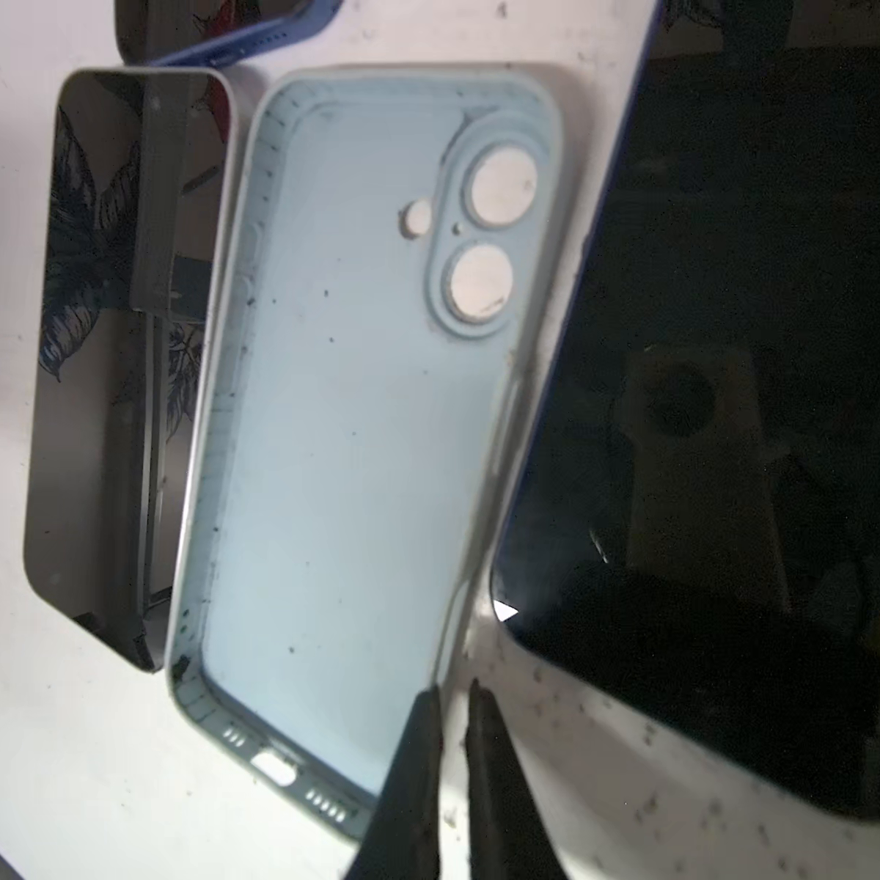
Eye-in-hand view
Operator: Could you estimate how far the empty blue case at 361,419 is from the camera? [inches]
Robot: approximately 4.4 in
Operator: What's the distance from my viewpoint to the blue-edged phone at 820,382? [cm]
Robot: approximately 7.4 cm
